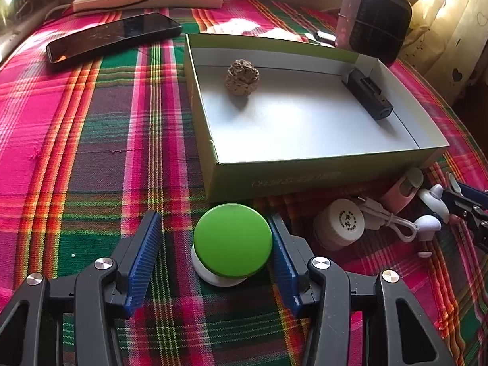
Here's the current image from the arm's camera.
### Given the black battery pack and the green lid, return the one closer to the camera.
The green lid is the nearer one.

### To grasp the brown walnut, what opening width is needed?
My estimate is 1.0 inches.

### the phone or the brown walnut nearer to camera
Pretty sure it's the brown walnut.

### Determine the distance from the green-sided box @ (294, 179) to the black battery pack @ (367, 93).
The distance is about 6.4 inches.

